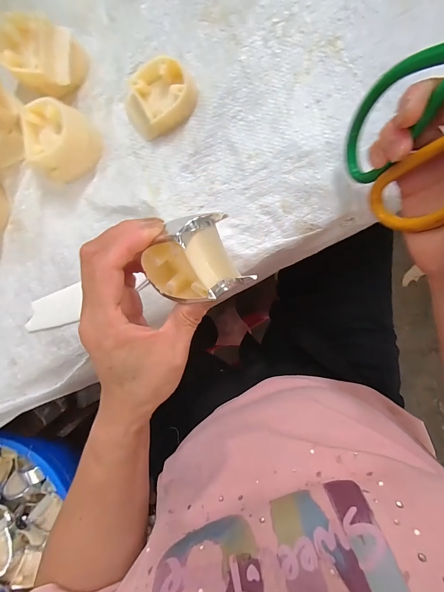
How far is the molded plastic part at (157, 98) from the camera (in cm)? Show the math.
Edges: (128, 117), (190, 76)
Real size ≈ 6.5 cm
Size in pixels = √((190 - 128)² + (117 - 76)²) = 74 px
Focal length ≈ 300 px
Distance from the camera = focal length × real size / size in pixels = 300 × 6.5 / 74 = 26.4 cm
